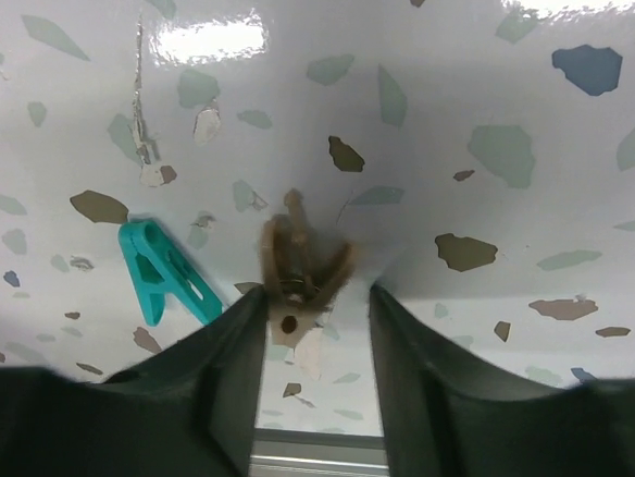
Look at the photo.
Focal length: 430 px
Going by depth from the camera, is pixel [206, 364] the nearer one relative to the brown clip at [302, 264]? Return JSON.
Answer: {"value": true}
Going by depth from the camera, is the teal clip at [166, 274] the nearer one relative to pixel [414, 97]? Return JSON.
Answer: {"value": false}
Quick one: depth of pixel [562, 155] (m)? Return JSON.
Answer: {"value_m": 0.103}
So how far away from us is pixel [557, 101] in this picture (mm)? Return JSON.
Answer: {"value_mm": 95}
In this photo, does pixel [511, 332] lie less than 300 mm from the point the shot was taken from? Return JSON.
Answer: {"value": true}
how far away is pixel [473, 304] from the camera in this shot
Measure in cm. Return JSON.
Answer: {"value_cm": 14.6}
